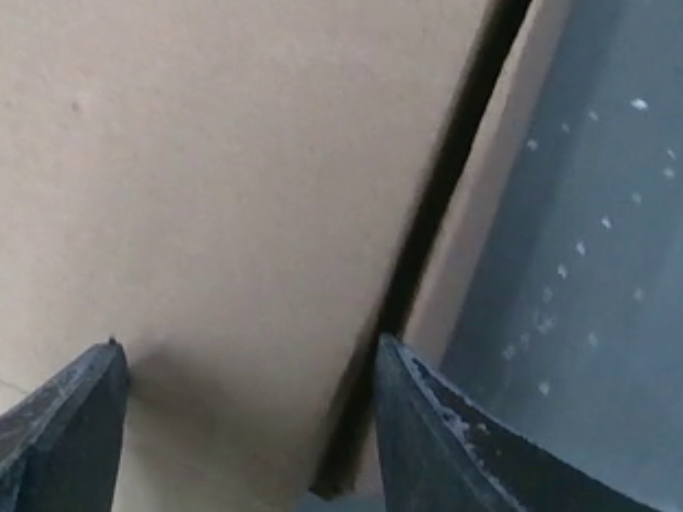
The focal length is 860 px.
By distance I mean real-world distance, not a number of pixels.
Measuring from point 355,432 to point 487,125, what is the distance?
0.064 metres

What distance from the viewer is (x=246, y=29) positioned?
0.547 ft

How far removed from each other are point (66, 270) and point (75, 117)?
1.23 inches

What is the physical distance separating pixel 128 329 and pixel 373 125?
0.060m

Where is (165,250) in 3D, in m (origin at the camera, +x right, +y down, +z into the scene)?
(-0.034, -0.001, 0.162)

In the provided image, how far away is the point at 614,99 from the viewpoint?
0.214 m

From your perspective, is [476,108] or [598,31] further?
[598,31]

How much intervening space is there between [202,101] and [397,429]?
75mm

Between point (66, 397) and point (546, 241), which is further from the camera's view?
point (546, 241)

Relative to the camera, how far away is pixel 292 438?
0.156 meters

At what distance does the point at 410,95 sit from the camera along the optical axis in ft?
0.522

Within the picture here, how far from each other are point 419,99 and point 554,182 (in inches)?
2.67

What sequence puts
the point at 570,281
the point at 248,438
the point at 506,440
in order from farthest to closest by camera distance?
the point at 570,281 → the point at 248,438 → the point at 506,440

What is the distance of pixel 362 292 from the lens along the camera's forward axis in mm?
156

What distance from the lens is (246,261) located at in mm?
159

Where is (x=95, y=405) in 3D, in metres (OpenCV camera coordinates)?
(-0.034, 0.021, 0.118)

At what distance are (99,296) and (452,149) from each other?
0.072 m

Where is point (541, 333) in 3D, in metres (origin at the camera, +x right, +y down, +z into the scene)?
(0.047, 0.019, 0.210)

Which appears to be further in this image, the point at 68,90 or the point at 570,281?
the point at 570,281

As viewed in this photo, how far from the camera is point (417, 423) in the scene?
4.54 inches

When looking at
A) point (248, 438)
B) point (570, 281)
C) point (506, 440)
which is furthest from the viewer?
point (570, 281)

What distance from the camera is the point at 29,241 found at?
0.167 m

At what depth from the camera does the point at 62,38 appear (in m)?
0.174
